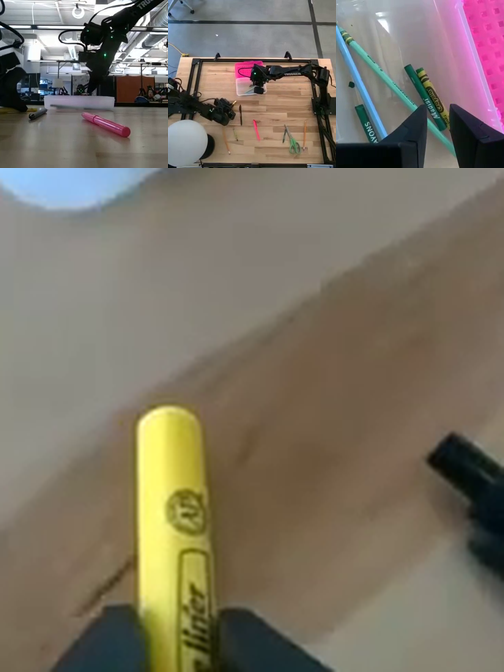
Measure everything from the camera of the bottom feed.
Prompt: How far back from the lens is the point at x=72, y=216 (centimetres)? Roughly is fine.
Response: 13 centimetres

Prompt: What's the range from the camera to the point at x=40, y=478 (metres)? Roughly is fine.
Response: 0.10 metres

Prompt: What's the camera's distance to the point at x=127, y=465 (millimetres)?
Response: 103 millimetres

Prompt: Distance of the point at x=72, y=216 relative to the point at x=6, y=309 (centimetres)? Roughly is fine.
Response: 2 centimetres

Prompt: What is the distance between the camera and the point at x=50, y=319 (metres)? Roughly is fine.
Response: 0.11 metres

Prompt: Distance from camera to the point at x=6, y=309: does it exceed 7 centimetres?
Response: yep

